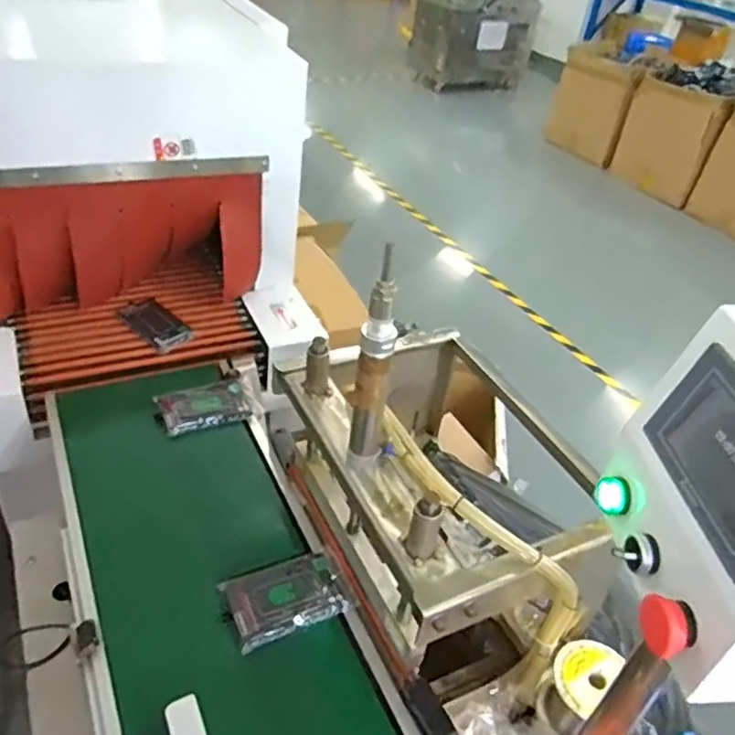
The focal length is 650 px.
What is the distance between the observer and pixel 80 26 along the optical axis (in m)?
1.244

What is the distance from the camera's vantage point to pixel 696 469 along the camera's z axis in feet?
1.429

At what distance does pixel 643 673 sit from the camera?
58.3cm

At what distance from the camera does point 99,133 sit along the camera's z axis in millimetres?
1001

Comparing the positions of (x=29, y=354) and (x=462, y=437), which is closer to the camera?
(x=29, y=354)

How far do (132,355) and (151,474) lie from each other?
27.4 centimetres

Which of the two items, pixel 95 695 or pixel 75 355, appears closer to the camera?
pixel 95 695

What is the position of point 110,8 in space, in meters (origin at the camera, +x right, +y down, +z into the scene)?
(-0.491, -0.685, 1.243)

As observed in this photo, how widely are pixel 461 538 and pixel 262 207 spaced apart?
2.235 ft

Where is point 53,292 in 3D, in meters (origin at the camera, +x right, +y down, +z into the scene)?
(-0.545, -0.129, 1.131)

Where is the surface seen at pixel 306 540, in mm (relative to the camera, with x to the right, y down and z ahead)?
(-81, 230, 866)

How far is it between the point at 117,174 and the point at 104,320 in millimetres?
264

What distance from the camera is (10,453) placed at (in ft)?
3.503

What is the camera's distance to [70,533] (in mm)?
841

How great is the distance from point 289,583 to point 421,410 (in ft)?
1.154

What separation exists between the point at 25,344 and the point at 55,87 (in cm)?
41.9

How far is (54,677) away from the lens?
2.542 feet

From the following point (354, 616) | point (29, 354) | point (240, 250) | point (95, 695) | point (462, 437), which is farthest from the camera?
point (462, 437)

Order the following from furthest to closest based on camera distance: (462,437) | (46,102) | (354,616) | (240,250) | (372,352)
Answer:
(462,437) > (240,250) > (46,102) > (354,616) > (372,352)

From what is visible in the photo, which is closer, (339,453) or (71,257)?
(339,453)

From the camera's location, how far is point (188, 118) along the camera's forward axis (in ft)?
3.466

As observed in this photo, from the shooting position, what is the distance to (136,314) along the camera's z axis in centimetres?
118.8

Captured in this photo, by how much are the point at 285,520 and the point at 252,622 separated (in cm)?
17.0
